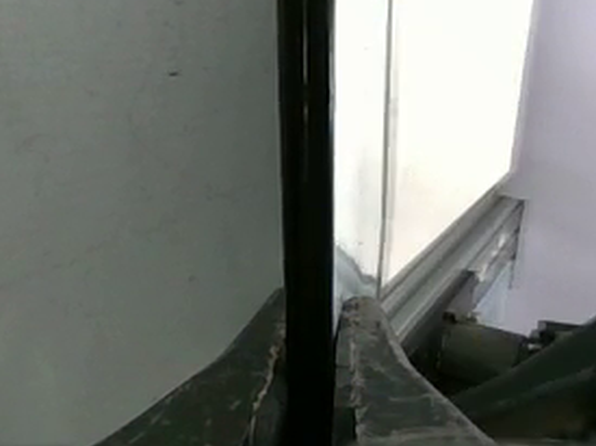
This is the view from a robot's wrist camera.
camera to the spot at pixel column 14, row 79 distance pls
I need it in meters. 0.185 m
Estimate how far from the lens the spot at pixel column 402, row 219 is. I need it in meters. 0.470 m
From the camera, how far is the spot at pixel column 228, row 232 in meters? 0.288 m
